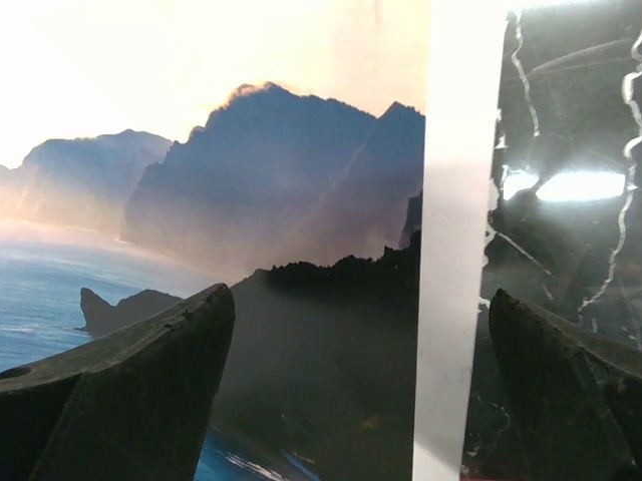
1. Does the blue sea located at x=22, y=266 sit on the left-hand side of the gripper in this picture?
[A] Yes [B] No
[A] Yes
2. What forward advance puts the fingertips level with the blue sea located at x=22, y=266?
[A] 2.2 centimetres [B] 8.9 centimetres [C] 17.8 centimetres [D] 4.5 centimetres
[D] 4.5 centimetres
